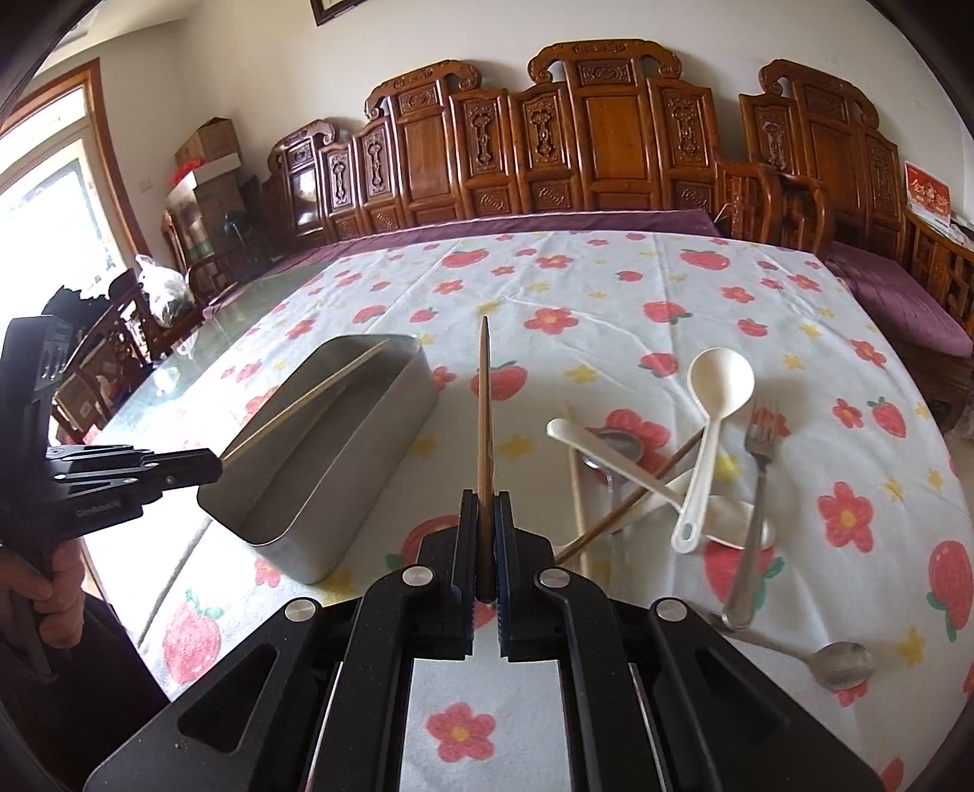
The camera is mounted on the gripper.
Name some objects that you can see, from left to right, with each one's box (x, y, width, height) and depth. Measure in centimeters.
- carved wooden sofa: [262, 40, 529, 211], 92.0 cm
- silver metal spoon: [582, 428, 62, 81], 24.4 cm
- white plastic spoon: [671, 348, 84, 206], 25.6 cm
- silver fork: [721, 403, 57, 227], 14.2 cm

